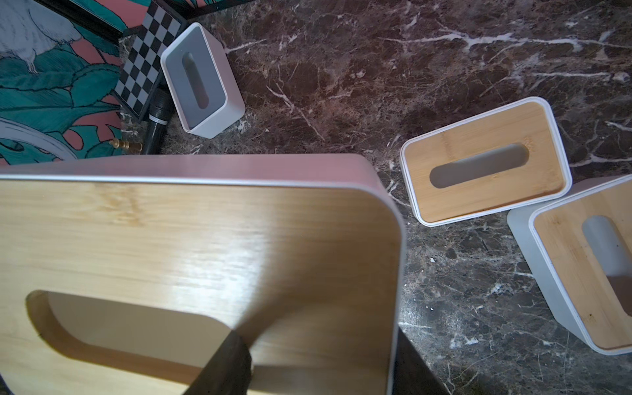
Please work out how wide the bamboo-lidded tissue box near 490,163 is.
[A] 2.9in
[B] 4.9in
[B] 4.9in
